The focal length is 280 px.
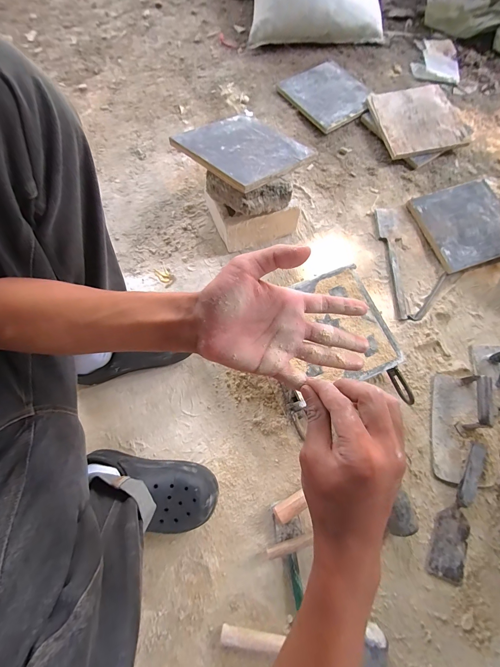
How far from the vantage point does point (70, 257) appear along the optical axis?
37.1cm

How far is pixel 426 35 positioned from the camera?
1.081 meters

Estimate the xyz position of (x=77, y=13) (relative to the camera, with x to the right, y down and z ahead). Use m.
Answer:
(-0.641, -1.189, 1.042)

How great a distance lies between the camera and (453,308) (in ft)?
2.356

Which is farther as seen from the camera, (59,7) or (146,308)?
(59,7)

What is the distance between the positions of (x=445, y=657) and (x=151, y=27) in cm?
194.2

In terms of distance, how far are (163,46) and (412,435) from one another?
1481 mm

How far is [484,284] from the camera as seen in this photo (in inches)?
29.20

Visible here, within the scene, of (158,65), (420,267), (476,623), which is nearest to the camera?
(476,623)

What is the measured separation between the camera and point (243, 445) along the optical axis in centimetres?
60.3

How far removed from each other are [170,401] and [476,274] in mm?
849

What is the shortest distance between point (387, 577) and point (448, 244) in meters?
0.789

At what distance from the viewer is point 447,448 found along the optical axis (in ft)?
2.006

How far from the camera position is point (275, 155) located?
65.1 cm

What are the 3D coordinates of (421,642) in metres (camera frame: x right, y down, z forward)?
(0.317, 0.569, 0.517)

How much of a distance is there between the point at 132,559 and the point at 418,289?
80.2 cm

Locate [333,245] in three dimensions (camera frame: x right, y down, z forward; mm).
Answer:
(225, -235, 752)

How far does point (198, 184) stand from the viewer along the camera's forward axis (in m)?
0.815

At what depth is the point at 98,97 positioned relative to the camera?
2.957 feet

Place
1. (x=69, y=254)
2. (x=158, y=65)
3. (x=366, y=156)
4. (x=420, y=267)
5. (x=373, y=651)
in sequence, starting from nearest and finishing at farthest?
1. (x=69, y=254)
2. (x=373, y=651)
3. (x=420, y=267)
4. (x=366, y=156)
5. (x=158, y=65)

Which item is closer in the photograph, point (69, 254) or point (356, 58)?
point (69, 254)

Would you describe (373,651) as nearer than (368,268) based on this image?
Yes

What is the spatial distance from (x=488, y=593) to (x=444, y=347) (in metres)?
0.486
